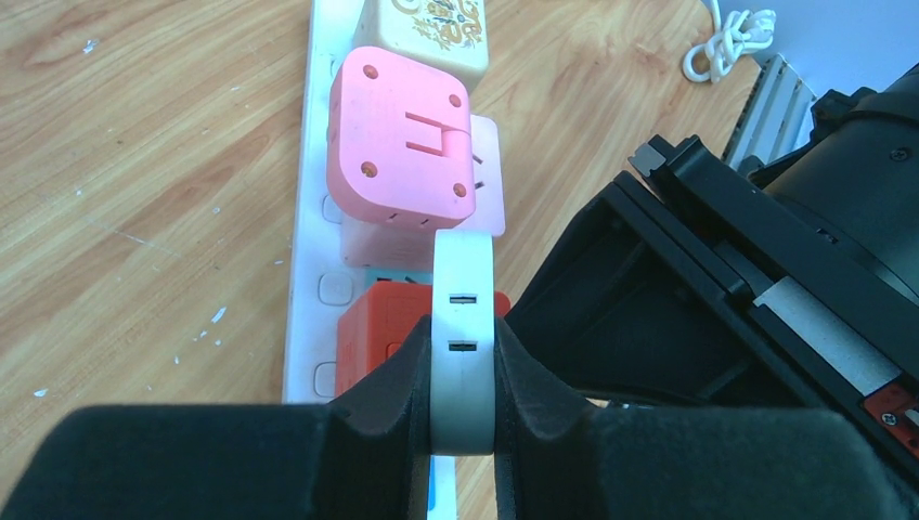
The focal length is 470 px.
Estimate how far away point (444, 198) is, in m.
0.172
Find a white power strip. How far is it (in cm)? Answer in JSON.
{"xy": [329, 284], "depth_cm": 21.8}
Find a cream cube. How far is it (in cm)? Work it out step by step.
Pixel: (426, 29)
Edges: (354, 46), (487, 46)
Size in the image = 487 − 354 = 133 px
True size ≈ 6.5 cm
Depth = focal length × true size / size in the image = 470 × 6.5 / 133 = 23.0 cm
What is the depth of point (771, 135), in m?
0.511
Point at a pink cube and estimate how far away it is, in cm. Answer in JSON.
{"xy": [400, 181], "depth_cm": 16.5}
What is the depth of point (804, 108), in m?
0.567
